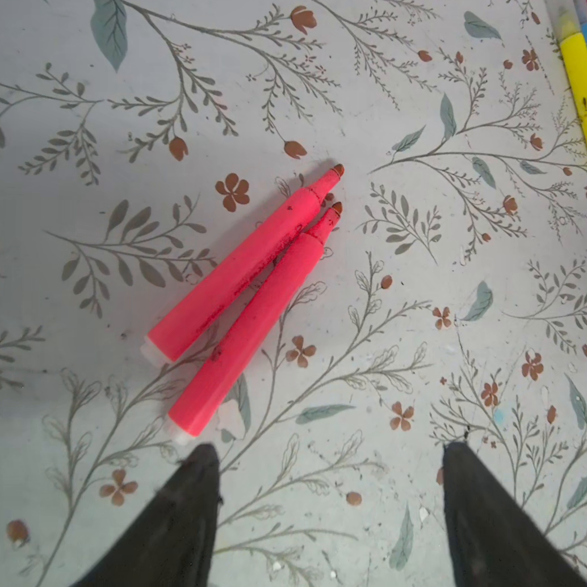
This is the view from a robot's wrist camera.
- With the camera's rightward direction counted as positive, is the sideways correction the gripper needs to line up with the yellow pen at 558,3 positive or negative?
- Positive.
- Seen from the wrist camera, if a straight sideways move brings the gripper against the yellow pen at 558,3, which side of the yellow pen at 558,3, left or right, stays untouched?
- Right.
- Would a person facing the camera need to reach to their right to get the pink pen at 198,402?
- Yes.
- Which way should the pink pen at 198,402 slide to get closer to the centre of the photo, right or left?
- Right.
